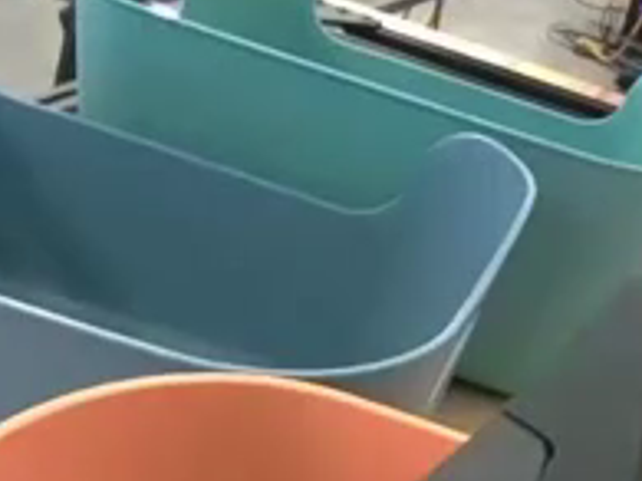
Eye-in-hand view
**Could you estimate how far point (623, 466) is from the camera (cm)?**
Along the camera's viewing axis, point (623, 466) is 6.5 cm out.

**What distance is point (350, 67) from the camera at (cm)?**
The depth of point (350, 67) is 60.1 cm.

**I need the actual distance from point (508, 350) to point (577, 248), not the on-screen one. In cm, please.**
The distance separating point (508, 350) and point (577, 248) is roughly 5.8 cm.

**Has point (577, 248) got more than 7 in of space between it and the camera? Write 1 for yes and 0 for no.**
1

